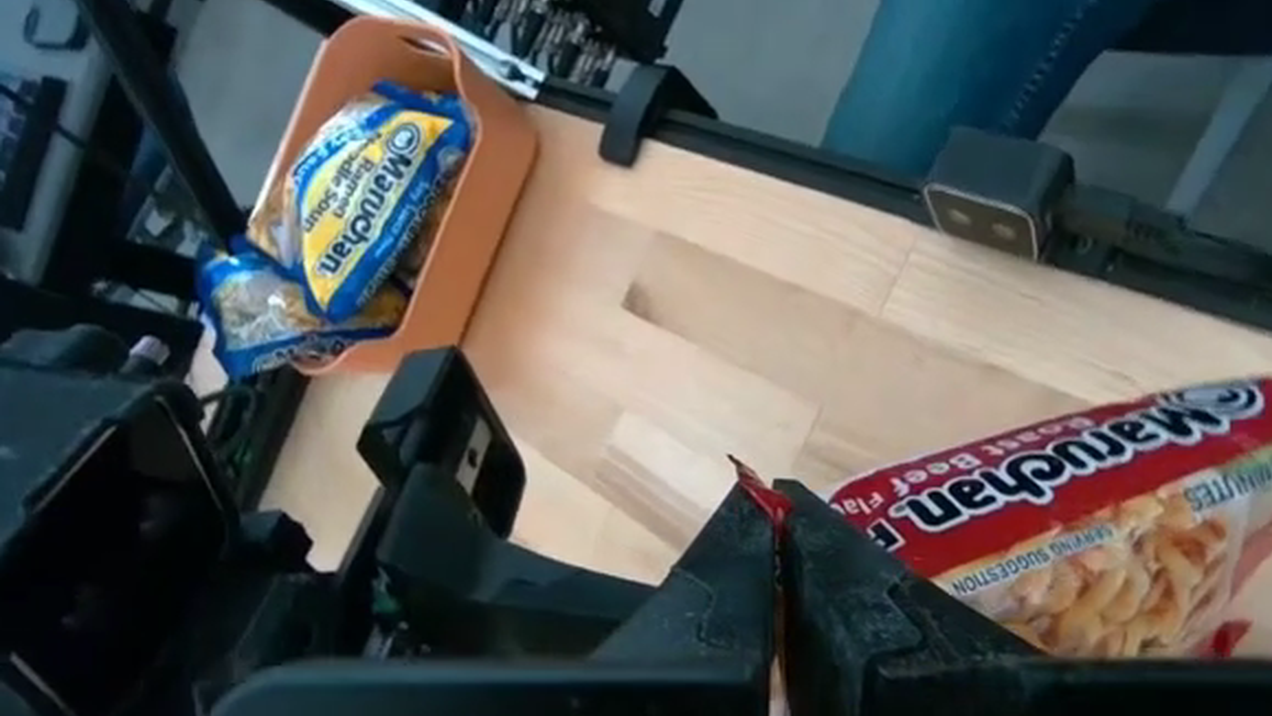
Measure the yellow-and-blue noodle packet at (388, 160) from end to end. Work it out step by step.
Real span ≈ 13.2 cm
Edges: (295, 277), (440, 97)
Span in pixels = √((440 − 295)² + (277 − 97)²) = 231 px
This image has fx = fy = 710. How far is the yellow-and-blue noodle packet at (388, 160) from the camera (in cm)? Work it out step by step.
Distance = focal length × real span / span in pixels = 710 × 13.2 / 231 = 40.6 cm
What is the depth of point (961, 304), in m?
0.30
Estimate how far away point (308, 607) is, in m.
0.14
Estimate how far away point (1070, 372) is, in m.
0.27
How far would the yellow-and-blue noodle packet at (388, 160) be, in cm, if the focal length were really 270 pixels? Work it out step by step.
Distance = focal length × real span / span in pixels = 270 × 13.2 / 231 = 15.4 cm
